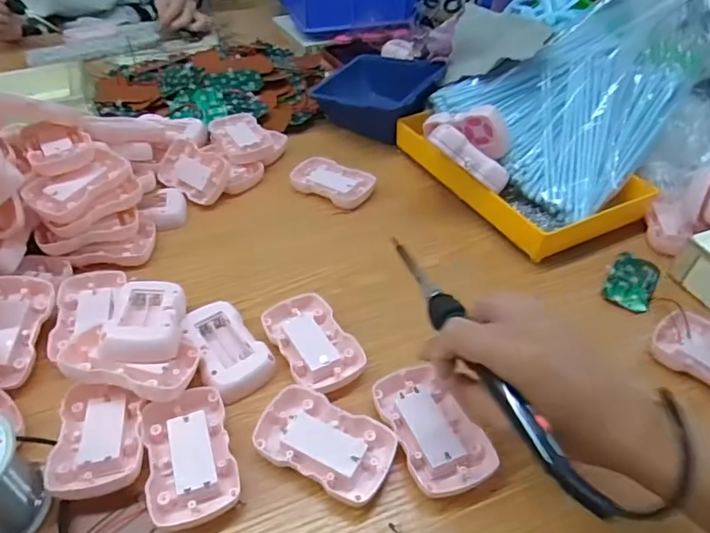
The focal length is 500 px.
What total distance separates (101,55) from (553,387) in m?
0.86

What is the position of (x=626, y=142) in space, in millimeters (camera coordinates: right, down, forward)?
(265, -121, 508)

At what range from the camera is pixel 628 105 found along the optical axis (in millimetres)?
521

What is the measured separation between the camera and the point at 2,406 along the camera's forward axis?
0.33 metres

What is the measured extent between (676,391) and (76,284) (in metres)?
0.48

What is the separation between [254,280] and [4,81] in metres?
0.50

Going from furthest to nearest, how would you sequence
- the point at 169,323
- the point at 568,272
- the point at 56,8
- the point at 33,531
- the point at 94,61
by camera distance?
the point at 56,8
the point at 94,61
the point at 568,272
the point at 169,323
the point at 33,531

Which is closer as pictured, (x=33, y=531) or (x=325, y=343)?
(x=33, y=531)

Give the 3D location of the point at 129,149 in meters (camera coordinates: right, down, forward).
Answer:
(-0.239, -0.124, 0.522)

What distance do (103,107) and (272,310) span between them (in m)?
0.43

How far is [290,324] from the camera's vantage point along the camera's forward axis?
1.313ft

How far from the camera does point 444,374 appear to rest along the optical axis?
1.008ft

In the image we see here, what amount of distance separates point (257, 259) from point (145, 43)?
58.8 cm

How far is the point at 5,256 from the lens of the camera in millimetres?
415

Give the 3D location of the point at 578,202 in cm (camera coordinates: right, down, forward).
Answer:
(20.7, -6.0, 48.2)

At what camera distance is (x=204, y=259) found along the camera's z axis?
0.47m

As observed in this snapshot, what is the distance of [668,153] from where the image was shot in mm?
524

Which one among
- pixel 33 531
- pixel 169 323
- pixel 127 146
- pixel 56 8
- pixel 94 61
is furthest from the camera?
pixel 56 8

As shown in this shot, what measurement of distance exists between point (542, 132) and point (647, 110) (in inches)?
4.23

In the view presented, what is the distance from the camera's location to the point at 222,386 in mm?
350

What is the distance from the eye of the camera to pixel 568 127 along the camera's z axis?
517mm

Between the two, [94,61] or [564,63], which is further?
[94,61]

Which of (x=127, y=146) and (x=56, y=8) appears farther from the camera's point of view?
(x=56, y=8)
